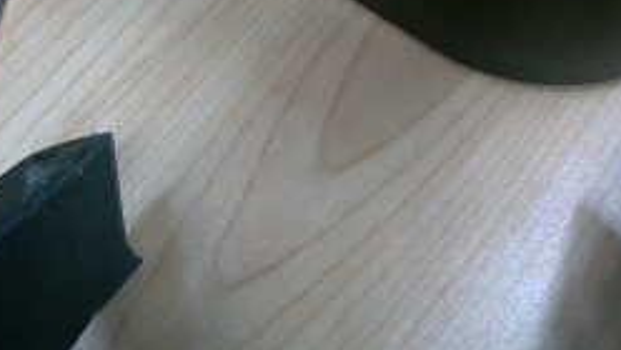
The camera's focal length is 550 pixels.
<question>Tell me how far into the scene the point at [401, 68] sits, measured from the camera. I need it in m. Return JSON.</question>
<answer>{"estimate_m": 0.110}</answer>
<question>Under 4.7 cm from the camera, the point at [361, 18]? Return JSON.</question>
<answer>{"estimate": false}</answer>
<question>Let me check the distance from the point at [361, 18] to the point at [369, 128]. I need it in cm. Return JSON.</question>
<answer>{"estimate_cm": 2.6}</answer>
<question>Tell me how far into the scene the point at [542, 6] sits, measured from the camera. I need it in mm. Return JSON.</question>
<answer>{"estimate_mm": 86}</answer>
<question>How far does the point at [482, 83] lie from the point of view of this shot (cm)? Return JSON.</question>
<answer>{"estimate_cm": 10.8}</answer>
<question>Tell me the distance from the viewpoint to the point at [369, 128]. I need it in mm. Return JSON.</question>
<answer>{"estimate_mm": 105}</answer>
